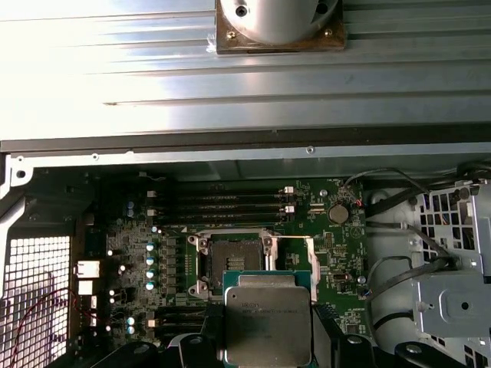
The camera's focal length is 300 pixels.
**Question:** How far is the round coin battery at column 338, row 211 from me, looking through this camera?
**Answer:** 327mm

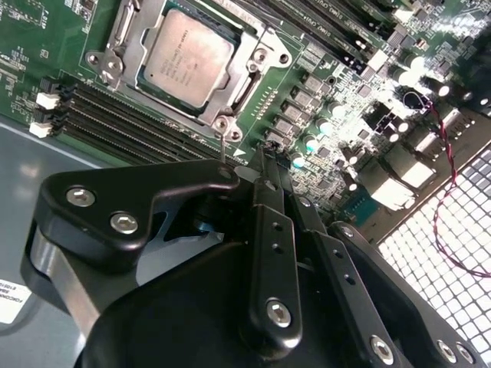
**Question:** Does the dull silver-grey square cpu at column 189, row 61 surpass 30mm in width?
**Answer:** Yes

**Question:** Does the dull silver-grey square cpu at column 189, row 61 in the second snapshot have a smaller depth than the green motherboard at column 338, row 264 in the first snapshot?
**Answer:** Yes

